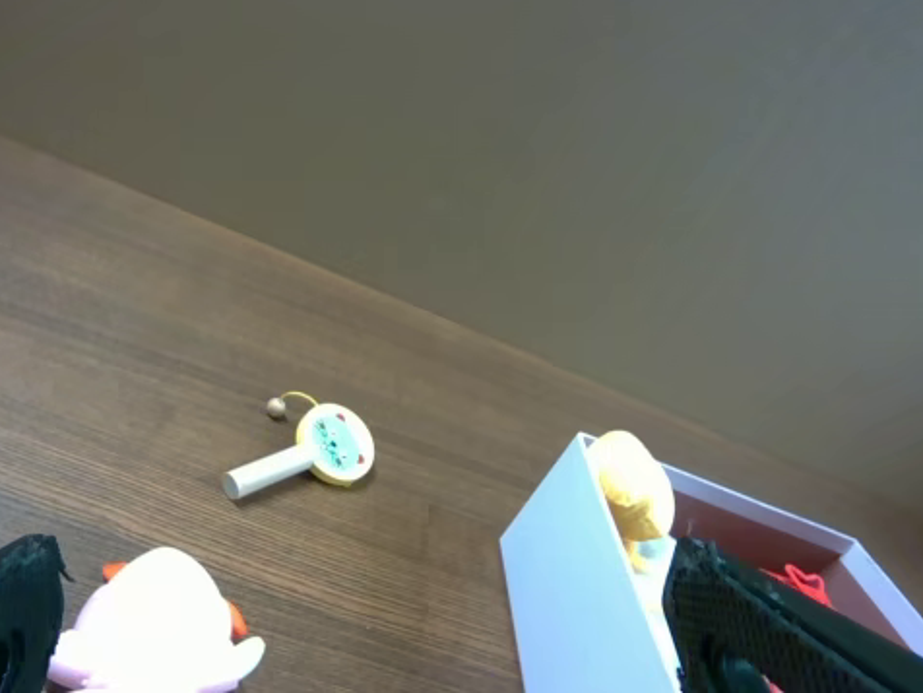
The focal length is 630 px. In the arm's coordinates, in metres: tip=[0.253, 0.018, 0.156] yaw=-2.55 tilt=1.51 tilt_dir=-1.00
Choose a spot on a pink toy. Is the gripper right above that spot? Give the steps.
Pink toy: pixel (148, 641)
Spot straight below the gripper: below the picture
Gap right in the picture ~ -0.024 m
Gap up in the picture ~ 0.065 m
Picture right, in the arm's axes = (cos(yaw), sin(yaw)) = (cos(-2.55), sin(-2.55)) = (-0.830, -0.558)
Picture up, in the arm's axes = (-sin(yaw), cos(yaw)) = (0.558, -0.830)
Move = gap right * picture right + gap up * picture up = -0.024 * (-0.830, -0.558) + 0.065 * (0.558, -0.830) = (0.056, -0.041) m
New position = tip + move = (0.253, 0.018) + (0.056, -0.041) = (0.309, -0.023) m
Distance to move = sqrt(0.056**2 + (-0.041)**2) = 0.069 m
Lined up (within 0.02 m)? 0.069 >= 0.02, so no
